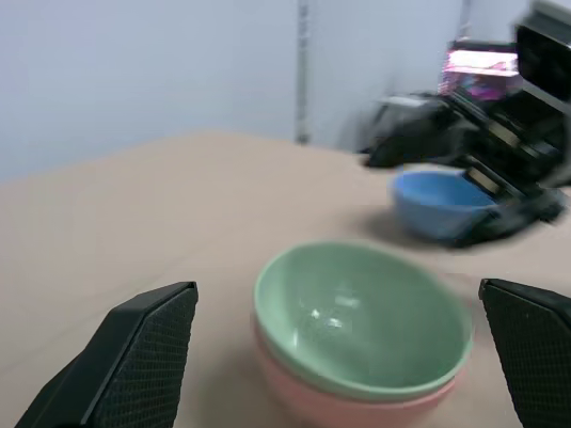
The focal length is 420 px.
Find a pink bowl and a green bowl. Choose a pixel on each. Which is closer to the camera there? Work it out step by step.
Pink bowl: pixel (335, 415), depth ≈ 21.1 cm
Green bowl: pixel (361, 322), depth ≈ 29.7 cm
Depths: 21.1 < 29.7
Closer: pink bowl
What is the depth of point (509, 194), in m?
0.248
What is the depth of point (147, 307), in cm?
7.7
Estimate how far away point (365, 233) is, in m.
0.480
